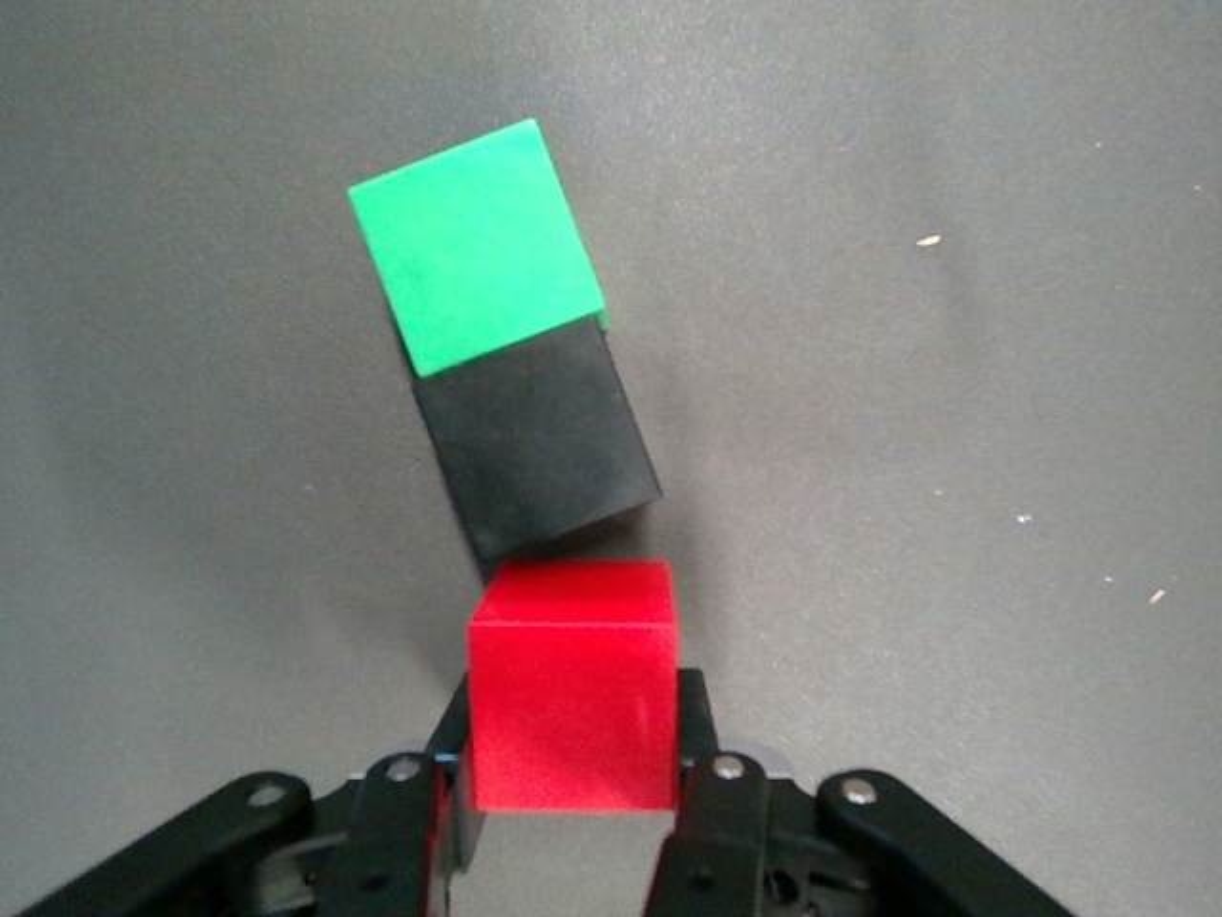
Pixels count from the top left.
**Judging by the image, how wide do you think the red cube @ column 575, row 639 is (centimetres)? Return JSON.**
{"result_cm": 3.6}

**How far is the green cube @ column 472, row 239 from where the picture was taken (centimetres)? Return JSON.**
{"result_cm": 12.8}

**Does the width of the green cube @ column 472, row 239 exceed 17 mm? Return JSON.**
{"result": true}

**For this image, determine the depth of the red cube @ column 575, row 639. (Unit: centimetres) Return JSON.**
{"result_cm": 12.7}

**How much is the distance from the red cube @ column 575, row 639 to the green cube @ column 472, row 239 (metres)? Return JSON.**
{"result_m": 0.071}

